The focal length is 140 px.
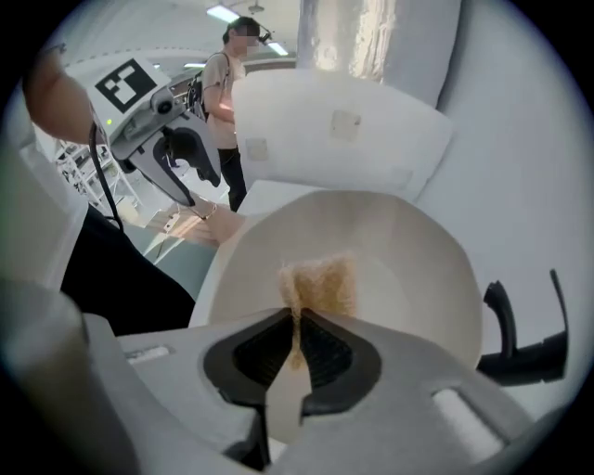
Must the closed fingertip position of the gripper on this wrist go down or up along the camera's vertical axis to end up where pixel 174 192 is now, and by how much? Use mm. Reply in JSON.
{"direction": "up", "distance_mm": 103}

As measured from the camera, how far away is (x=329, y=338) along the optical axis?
0.221 ft

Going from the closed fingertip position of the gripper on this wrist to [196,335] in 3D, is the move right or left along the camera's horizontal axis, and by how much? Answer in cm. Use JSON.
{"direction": "left", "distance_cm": 4.4}

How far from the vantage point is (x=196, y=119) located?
13.0cm

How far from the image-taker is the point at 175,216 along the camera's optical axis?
137.4 centimetres

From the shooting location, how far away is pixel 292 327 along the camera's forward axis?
0.318ft

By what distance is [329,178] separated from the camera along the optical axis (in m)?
0.345

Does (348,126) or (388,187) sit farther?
(388,187)

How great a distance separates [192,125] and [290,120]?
19.9 cm

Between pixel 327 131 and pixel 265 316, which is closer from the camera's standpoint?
pixel 265 316

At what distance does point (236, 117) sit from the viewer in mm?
249

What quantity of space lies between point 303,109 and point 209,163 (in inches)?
8.60

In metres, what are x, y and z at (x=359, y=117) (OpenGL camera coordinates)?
(0.124, 0.239, -0.222)

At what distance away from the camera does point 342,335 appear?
0.208ft

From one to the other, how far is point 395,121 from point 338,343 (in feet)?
1.227

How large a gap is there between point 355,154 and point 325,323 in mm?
338

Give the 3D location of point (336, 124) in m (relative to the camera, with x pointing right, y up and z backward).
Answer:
(0.080, 0.230, -0.244)

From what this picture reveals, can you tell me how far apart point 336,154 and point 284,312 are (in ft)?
1.080

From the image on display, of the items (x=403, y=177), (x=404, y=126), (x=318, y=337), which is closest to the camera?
(x=318, y=337)

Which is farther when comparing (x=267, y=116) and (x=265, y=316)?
(x=267, y=116)

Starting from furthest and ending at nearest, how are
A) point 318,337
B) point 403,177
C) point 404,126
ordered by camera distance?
1. point 403,177
2. point 404,126
3. point 318,337

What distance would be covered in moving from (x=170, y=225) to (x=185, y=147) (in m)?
1.767

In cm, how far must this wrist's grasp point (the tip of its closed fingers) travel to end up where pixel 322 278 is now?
3.2

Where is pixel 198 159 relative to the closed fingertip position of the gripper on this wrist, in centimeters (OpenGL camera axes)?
(-12.8, 15.6, -4.6)

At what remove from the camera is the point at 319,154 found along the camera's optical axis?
0.301 m

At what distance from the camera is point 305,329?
0.092 meters

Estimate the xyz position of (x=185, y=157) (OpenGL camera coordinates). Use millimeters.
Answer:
(-166, 114, -158)
